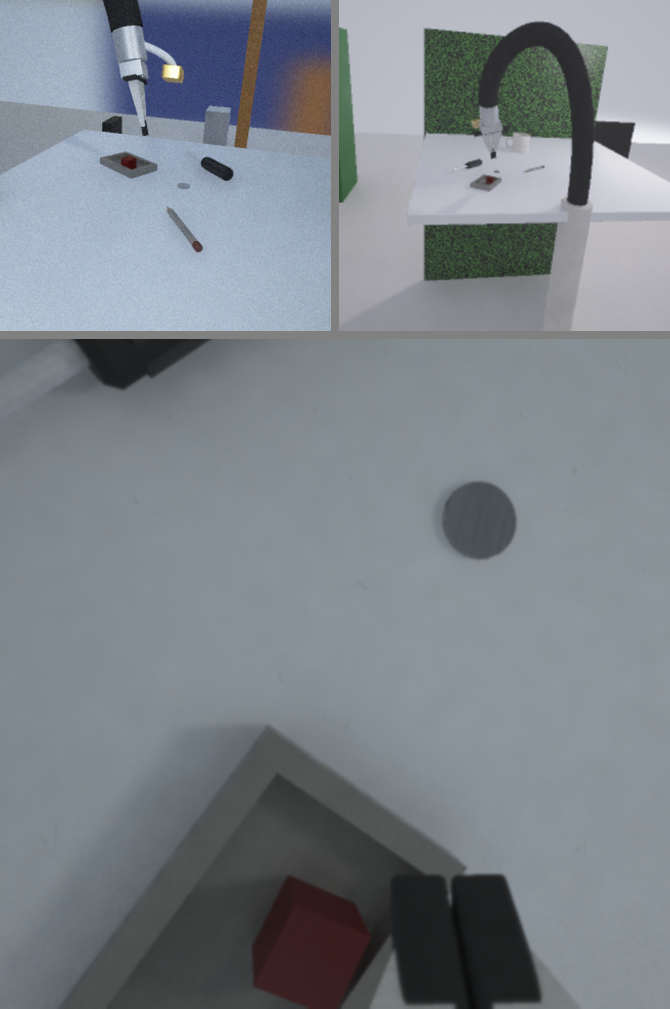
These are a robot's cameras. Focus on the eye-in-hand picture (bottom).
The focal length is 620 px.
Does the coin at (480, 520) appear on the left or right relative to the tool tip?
right

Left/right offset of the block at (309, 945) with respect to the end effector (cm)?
2.8cm to the left

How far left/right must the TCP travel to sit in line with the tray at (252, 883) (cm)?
4.6cm to the left

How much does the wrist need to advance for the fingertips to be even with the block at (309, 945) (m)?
0.039m

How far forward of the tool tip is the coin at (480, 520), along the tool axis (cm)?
9.9cm

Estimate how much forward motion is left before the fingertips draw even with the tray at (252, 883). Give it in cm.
5.9cm

